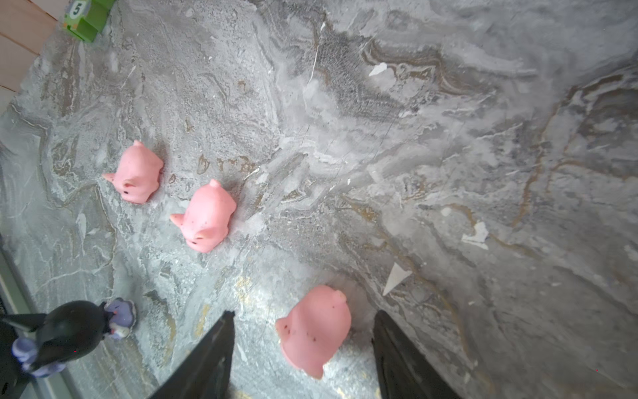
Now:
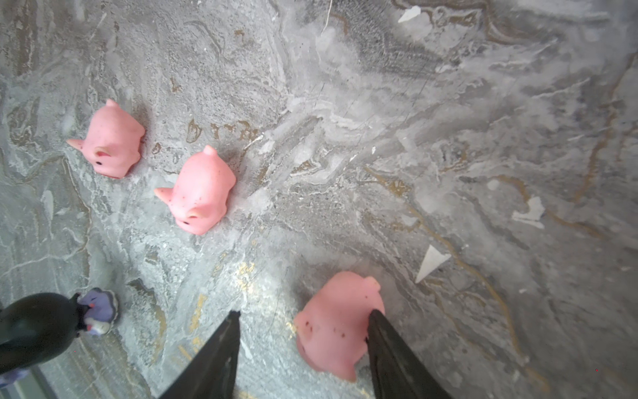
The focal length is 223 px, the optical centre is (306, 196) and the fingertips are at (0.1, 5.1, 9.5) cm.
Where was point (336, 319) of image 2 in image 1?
[309, 325]
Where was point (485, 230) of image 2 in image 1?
[440, 250]
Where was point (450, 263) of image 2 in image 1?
[411, 278]
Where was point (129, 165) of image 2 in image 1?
[149, 192]
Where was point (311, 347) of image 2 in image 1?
[290, 350]
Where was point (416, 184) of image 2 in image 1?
[383, 210]
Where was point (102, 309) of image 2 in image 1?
[123, 316]
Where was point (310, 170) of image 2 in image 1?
[297, 198]
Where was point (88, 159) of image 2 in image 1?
[117, 188]
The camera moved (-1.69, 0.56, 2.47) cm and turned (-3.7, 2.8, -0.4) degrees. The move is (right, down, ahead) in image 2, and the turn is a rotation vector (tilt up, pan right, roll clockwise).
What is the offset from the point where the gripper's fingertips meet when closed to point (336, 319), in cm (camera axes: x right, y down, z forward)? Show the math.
Match in image 1: (309, 325)
Lens distortion: small
Corrected for the turn = (309, 325) rotated by (3.7, -2.8, 0.4) degrees = (297, 306)
Shift in x = 297 − 336 = -39 px
Pixels from centre = 297 − 306 = -9 px
Depth = (focal length × move right − pixels from centre × move ahead) ÷ shift = (223 × (-1.69) − (-9) × 2.47) ÷ (-39) = (-376.87 − (-22.23)) ÷ (-39) = -354.64 ÷ (-39) = 9.1 cm
Right of the camera ≈ 1.2 cm
Down from the camera ≈ 4.7 cm
Offset = (right, down, depth) − fingertips = (1.2, 4.7, 9.1) − (0.1, 5.1, 9.5) = (1.1, -0.4, -0.4) cm
Is that point where the fingertips would close? yes
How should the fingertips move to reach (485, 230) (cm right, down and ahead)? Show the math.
Match in image 1: (440, 250)
Lens distortion: small
Corrected for the turn = (440, 250) rotated by (3.7, -2.8, 0.4) degrees = (424, 235)
Shift in x = 424 − 485 = -61 px
Pixels from centre = 424 − 306 = 118 px
Depth = (focal length × move right − pixels from centre × move ahead) ÷ shift = (223 × (-1.69) − 118 × 2.47) ÷ (-61) = (-376.87 − 291.46) ÷ (-61) = -668.33 ÷ (-61) = 11.0 cm
Right of the camera = (x − centre x) × depth ÷ focal length = (485 − 306) × 11.0 ÷ 223 = 8.8 cm
Down from the camera = (y − centre y) × depth ÷ focal length = (230 − 196) × 11.0 ÷ 223 = 1.7 cm
Offset = (right, down, depth) − fingertips = (8.8, 1.7, 11.0) − (0.1, 5.1, 9.5) = (8.7, -3.4, 1.5) cm
Is that point where the fingertips would close? no
